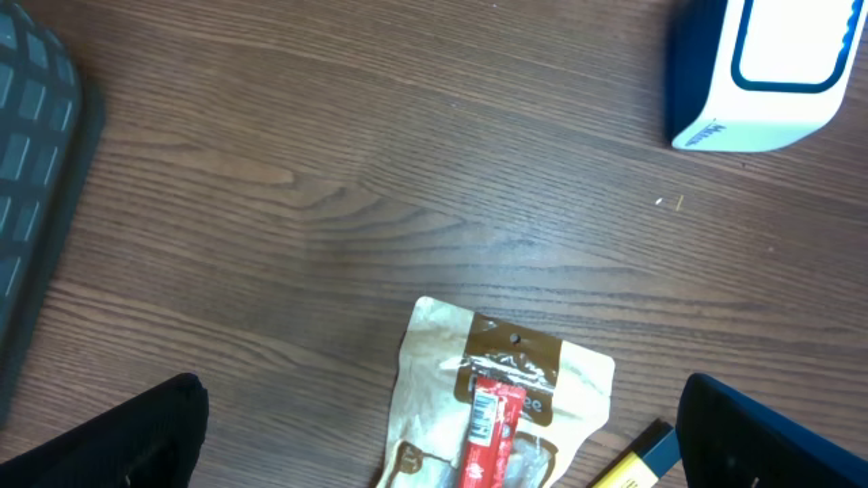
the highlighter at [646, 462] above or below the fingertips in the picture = below
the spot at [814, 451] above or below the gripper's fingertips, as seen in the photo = below
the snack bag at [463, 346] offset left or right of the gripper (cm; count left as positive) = -1.9
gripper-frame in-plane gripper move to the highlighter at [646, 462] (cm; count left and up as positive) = -15.0, -20.5
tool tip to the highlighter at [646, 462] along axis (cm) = 14.2
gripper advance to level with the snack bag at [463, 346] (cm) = 18.1
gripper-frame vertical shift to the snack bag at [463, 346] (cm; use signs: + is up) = -13.2
